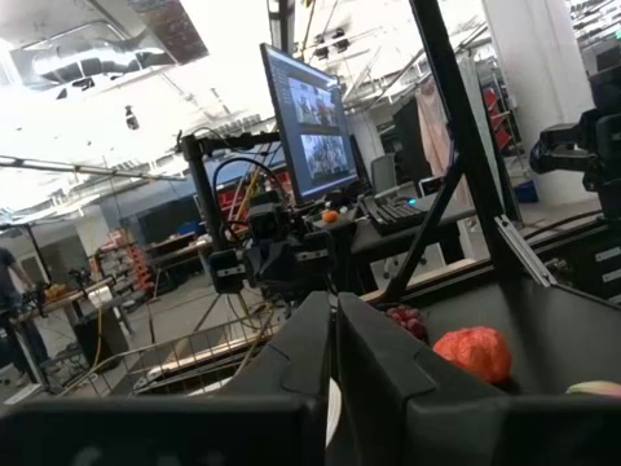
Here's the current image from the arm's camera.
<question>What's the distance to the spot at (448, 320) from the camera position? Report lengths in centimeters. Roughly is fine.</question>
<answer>About 51 centimeters</answer>
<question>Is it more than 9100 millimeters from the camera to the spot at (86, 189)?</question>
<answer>Nope</answer>
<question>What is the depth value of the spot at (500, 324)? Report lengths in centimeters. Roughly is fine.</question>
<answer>About 46 centimeters</answer>
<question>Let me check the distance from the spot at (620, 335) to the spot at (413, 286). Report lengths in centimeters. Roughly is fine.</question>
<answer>About 29 centimeters</answer>
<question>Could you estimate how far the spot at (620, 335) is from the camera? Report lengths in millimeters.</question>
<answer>About 378 millimeters</answer>
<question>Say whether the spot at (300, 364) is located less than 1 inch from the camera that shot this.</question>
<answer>Nope</answer>
